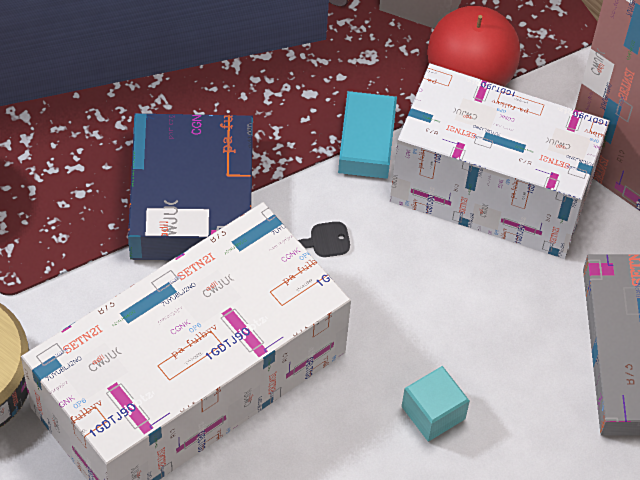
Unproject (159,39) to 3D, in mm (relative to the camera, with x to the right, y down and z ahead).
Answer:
(-102, -128, 1276)

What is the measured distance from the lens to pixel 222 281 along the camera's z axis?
1.156m

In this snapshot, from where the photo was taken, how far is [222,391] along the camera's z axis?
3.697ft

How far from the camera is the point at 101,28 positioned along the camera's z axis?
125.0 cm

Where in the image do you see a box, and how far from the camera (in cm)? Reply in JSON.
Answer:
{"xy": [496, 160], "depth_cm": 120.0}

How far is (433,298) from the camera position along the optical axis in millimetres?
1233

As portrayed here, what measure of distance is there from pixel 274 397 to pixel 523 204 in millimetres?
192

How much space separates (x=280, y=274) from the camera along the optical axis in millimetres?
1160

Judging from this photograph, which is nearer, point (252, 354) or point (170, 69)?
point (252, 354)

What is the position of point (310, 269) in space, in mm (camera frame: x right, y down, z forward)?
(-6, 17, 1162)

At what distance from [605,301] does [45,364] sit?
1.120 feet

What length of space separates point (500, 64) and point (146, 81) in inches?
9.08

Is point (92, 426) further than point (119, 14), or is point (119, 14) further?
point (119, 14)

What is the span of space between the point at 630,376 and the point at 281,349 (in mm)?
213

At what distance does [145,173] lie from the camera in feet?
4.046

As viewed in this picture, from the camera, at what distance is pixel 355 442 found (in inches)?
46.47

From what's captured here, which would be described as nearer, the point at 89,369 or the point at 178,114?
the point at 89,369

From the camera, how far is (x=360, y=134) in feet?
4.156

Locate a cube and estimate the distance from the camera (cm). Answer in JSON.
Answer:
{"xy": [435, 403], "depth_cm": 116.5}
